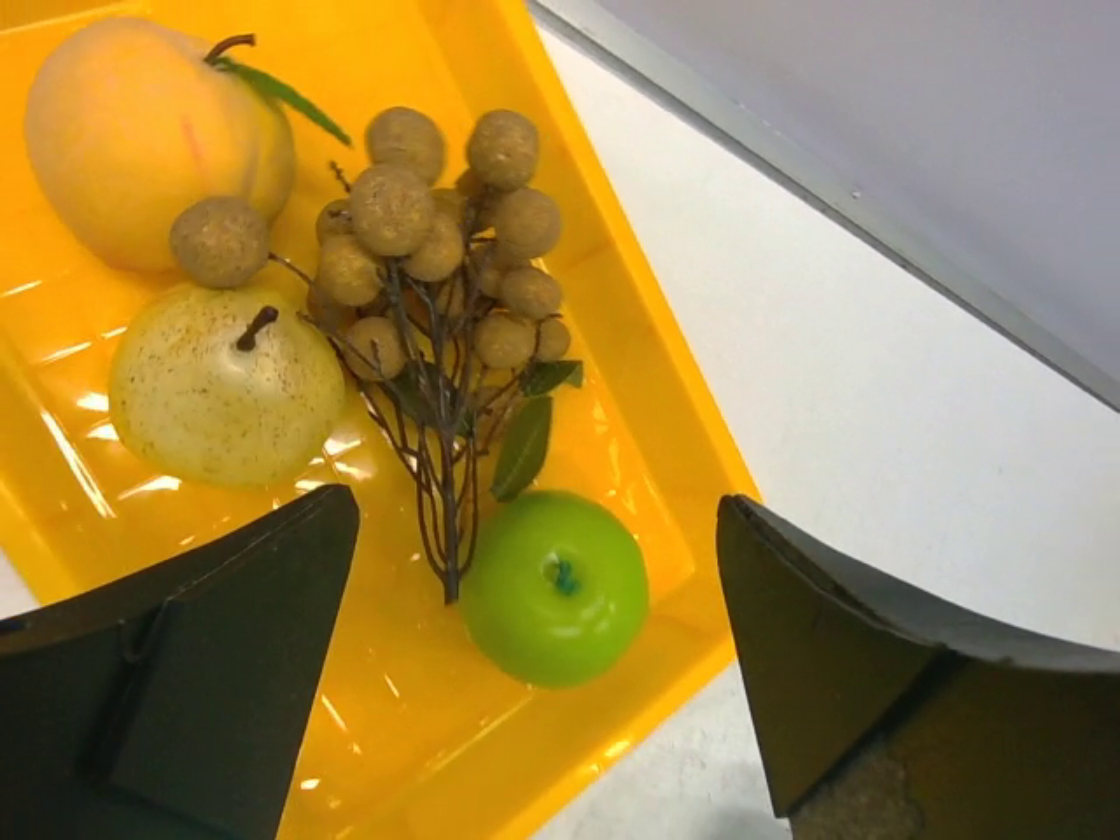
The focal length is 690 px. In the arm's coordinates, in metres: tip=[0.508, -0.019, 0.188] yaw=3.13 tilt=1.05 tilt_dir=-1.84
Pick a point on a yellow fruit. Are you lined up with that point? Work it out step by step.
Yellow fruit: at (137, 132)
Spot straight below the gripper: (388, 504)
Error right in the image ≈ -0.096 m
Error up in the image ≈ 0.115 m
Image right, in the arm's axes = (cos(yaw), sin(yaw)) = (cos(3.13), sin(3.13)) = (-1.000, 0.012)
Image up, in the arm's axes = (-sin(yaw), cos(yaw)) = (-0.012, -1.000)
Move = error right × image right + error up × image up = -0.096 × (-1.000, 0.012) + 0.115 × (-0.012, -1.000) = (0.095, -0.116) m
New position = tip + move = (0.508, -0.019) + (0.095, -0.116) = (0.603, -0.135) m
Distance to move = √(0.095² + (-0.116)²) = 0.150 m
Lined up (within 0.02 m)? 0.150 ≥ 0.02, so no
